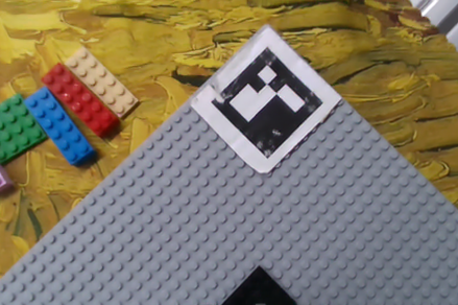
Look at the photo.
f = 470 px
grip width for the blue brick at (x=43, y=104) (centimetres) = 1.5
